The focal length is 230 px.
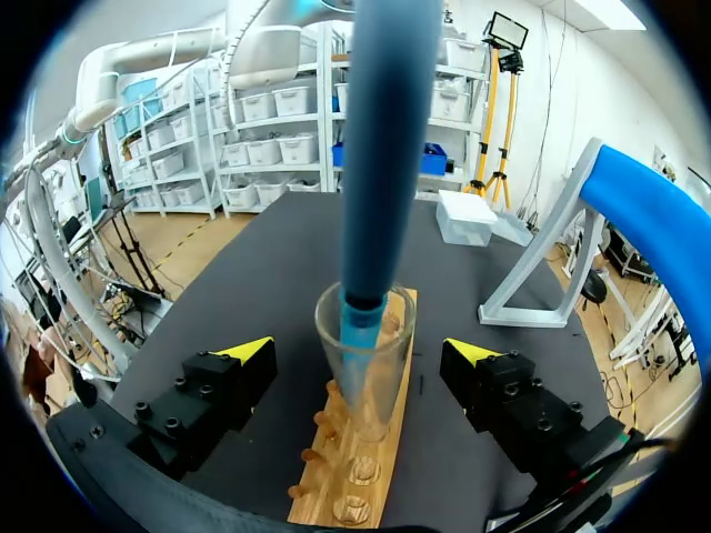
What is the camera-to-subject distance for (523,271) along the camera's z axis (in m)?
0.23

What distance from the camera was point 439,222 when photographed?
0.49 metres

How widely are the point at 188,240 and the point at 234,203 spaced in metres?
0.62

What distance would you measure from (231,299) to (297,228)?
0.728 feet

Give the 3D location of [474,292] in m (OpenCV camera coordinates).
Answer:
(0.180, 0.052, 0.334)

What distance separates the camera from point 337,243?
0.44 m

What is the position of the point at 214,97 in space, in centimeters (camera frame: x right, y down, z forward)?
(-162.6, -181.5, 177.6)

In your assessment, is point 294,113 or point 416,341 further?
point 294,113

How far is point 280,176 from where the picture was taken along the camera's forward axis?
215.0 cm

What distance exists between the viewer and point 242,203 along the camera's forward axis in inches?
80.26

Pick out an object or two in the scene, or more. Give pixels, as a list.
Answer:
- test tube (364, 384)

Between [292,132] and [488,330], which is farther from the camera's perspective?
[292,132]

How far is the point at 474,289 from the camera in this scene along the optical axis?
33.9 cm

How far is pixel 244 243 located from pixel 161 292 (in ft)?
4.78

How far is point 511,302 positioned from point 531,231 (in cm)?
238.7

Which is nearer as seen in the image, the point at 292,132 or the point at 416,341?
the point at 416,341

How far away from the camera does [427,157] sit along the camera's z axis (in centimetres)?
148.3

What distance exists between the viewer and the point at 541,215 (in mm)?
2057
